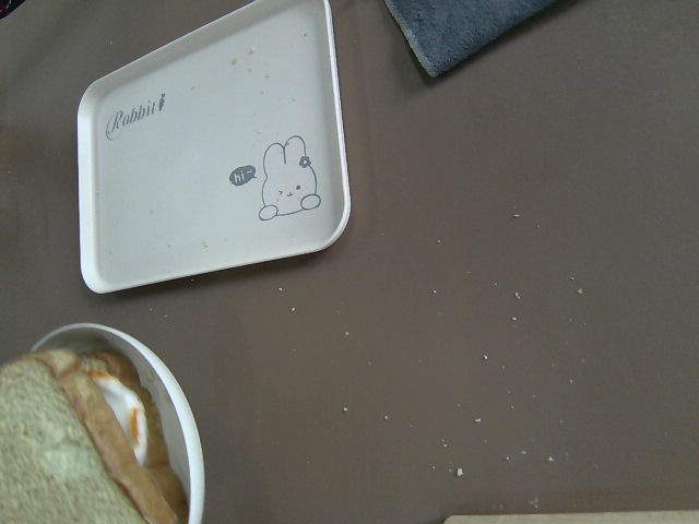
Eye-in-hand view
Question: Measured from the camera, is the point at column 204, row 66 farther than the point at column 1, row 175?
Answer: No

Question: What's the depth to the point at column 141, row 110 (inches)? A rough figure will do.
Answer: I'd estimate 20 inches.

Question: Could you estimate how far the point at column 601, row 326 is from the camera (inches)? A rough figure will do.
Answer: About 12 inches from the camera.

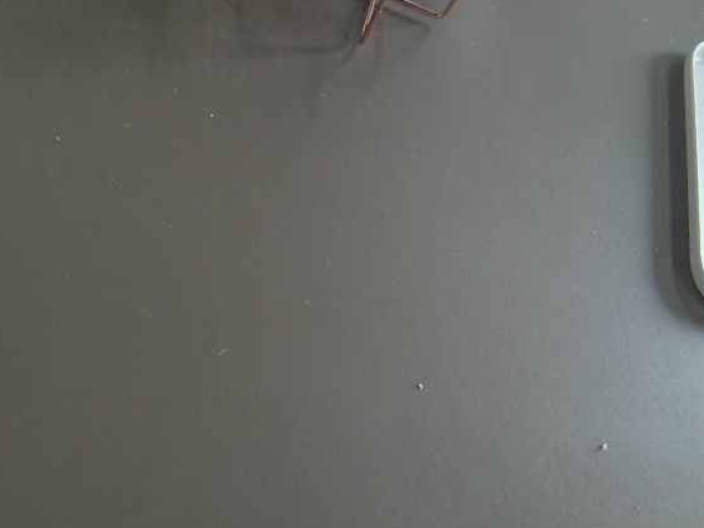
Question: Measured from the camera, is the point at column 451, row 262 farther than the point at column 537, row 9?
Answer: No

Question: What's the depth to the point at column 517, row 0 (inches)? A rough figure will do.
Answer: I'd estimate 16 inches.

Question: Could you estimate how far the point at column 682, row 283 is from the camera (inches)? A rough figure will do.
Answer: About 15 inches from the camera.

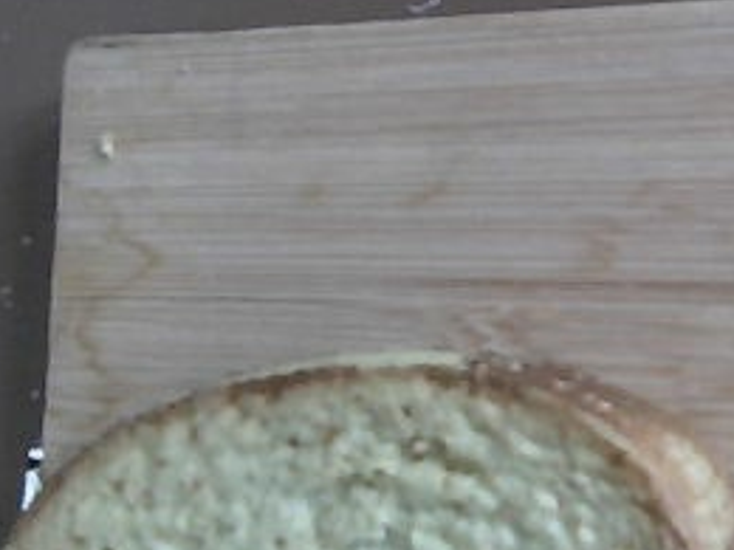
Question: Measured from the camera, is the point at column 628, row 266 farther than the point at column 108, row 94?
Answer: No

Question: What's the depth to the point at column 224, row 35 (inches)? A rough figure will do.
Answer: I'd estimate 8 inches.

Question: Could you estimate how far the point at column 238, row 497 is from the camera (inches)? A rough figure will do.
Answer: About 7 inches from the camera.

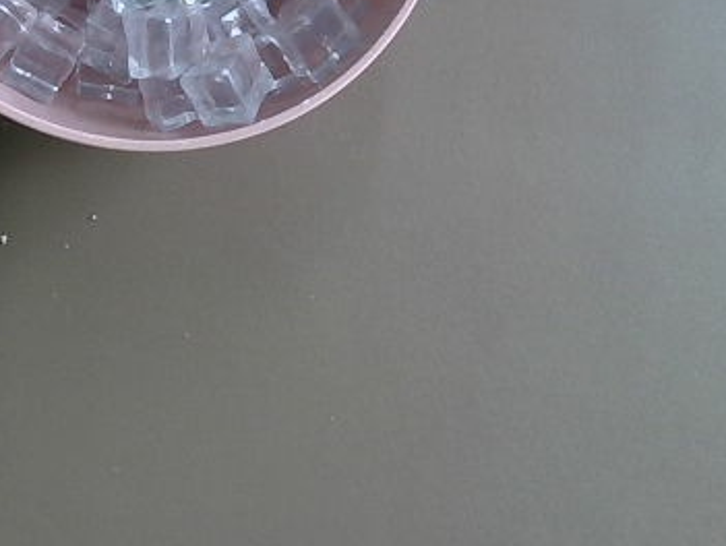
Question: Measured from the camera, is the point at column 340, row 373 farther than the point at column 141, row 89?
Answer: Yes

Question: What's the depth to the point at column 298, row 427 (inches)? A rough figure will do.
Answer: I'd estimate 16 inches.

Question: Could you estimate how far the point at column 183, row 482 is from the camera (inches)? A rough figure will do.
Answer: About 16 inches from the camera.

